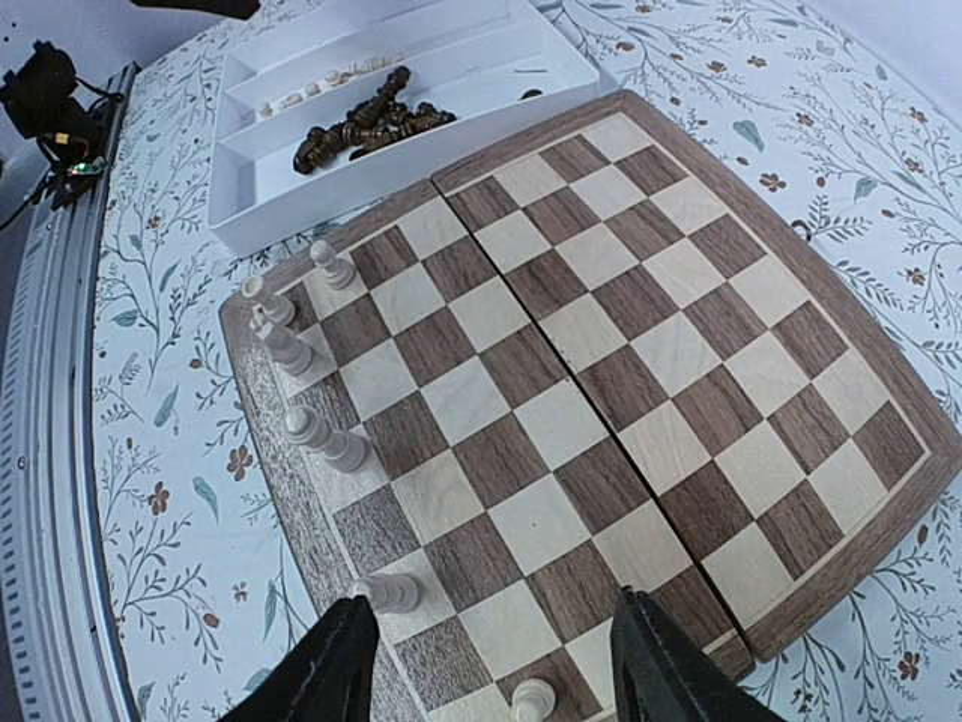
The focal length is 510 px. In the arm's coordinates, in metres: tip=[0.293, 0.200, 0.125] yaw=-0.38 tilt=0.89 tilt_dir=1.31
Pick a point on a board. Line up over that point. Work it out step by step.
Board: at (496, 492)
Spot straight below the gripper: (528, 603)
Gap right in the picture ≈ -0.011 m
Gap up in the picture ≈ 0.044 m
Picture right, in the arm's axes = (cos(yaw), sin(yaw)) = (cos(-0.38), sin(-0.38)) = (0.929, -0.371)
Picture up, in the arm's axes = (-sin(yaw), cos(yaw)) = (0.371, 0.929)
Move = gap right × picture right + gap up × picture up = -0.011 × (0.929, -0.371) + 0.044 × (0.371, 0.929) = (0.006, 0.045) m
Goal = tip + move = (0.293, 0.200) + (0.006, 0.045) = (0.299, 0.245) m
Length of the move = √(0.006² + 0.045²) = 0.045 m
Lined up before the move (within 0.02 m)? 0.045 ≥ 0.02, so no
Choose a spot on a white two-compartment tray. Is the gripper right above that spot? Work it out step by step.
White two-compartment tray: at (472, 56)
Spot straight below the gripper: (528, 603)
Gap right in the picture ≈ -0.020 m
Gap up in the picture ≈ 0.357 m
Picture right, in the arm's axes = (cos(yaw), sin(yaw)) = (cos(-0.38), sin(-0.38)) = (0.929, -0.371)
Picture up, in the arm's axes = (-sin(yaw), cos(yaw)) = (0.371, 0.929)
Move = gap right × picture right + gap up × picture up = -0.020 × (0.929, -0.371) + 0.357 × (0.371, 0.929) = (0.114, 0.339) m
Goal = tip + move = (0.293, 0.200) + (0.114, 0.339) = (0.407, 0.539) m
Length of the move = √(0.114² + 0.339²) = 0.358 m
Lined up (within 0.02 m)? 0.358 ≥ 0.02, so no
